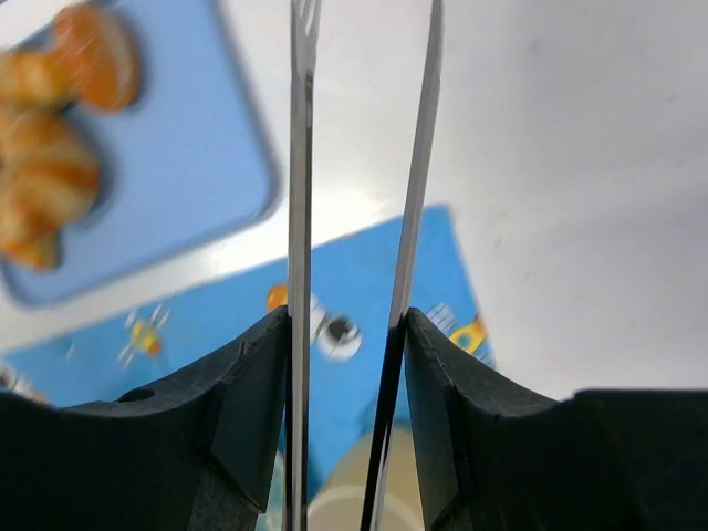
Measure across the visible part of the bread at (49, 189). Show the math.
Real span: about 14.2 cm
Endpoints: (49, 111), (49, 269)
Span in pixels = 269 - 111 = 158 px
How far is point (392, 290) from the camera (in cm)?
33.0
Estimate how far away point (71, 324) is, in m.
0.418
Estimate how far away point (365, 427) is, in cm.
35.1
